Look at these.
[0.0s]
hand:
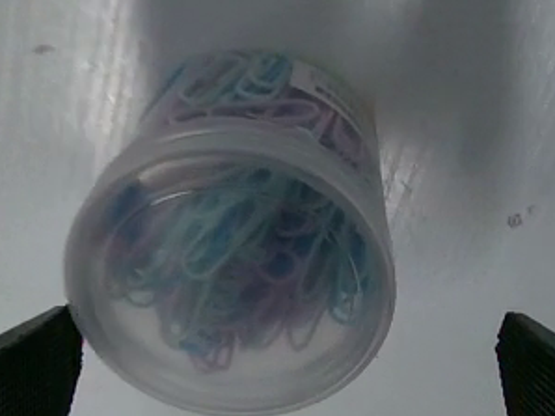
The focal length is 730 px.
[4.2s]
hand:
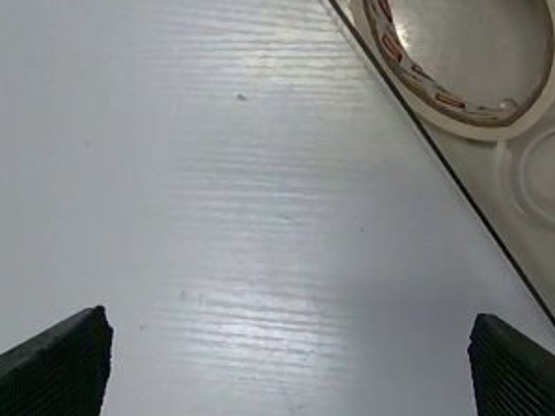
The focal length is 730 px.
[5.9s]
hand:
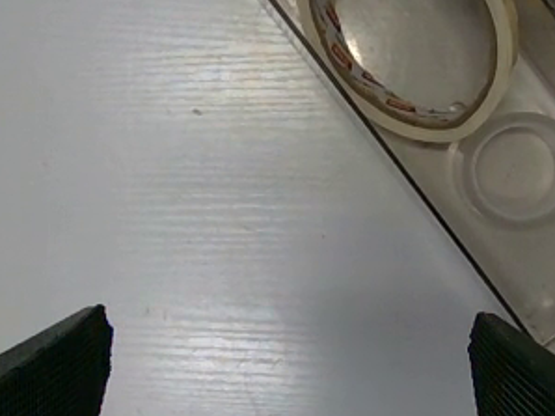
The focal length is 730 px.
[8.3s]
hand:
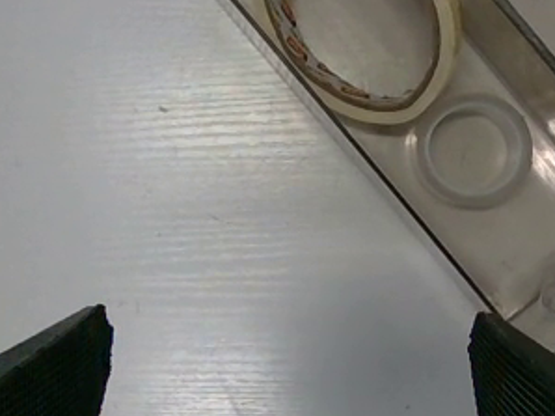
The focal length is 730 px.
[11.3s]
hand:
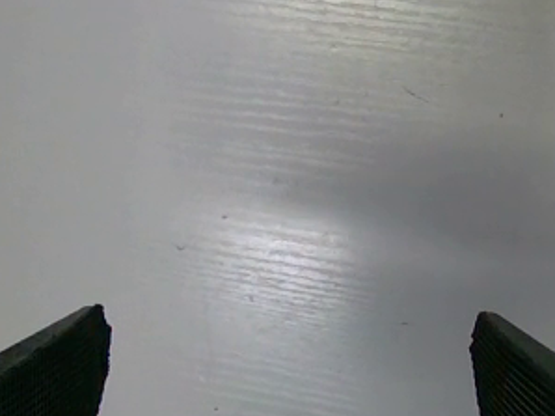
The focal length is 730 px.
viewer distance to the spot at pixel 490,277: 27.0 cm
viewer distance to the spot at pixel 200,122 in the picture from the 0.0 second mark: 12.9 cm
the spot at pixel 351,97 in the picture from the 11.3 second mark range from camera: 26.8 cm
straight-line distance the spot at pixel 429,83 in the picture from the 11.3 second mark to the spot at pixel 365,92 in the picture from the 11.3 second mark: 2.3 cm
